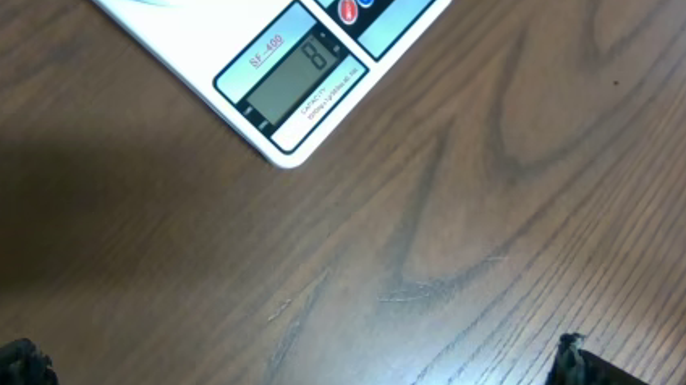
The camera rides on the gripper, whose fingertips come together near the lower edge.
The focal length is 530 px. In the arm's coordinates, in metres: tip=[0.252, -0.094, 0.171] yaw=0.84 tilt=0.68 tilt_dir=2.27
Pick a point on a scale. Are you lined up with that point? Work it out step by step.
Scale: pixel (266, 33)
Where the gripper would land if lowered straight down: (262, 332)
Gap right in the image ≈ -0.002 m
Gap up in the image ≈ 0.153 m
Image right, in the arm's axes = (cos(yaw), sin(yaw)) = (cos(0.84), sin(0.84)) = (0.667, 0.745)
Image up, in the arm's axes = (-sin(yaw), cos(yaw)) = (-0.745, 0.667)
Move = gap right × image right + gap up × image up = -0.002 × (0.667, 0.745) + 0.153 × (-0.745, 0.667) = (-0.115, 0.101) m
Target = tip + move = (0.252, -0.094) + (-0.115, 0.101) = (0.137, 0.007) m
Length of the move = √((-0.115)² + 0.101²) = 0.153 m
Lined up (within 0.02 m)? 0.153 ≥ 0.02, so no
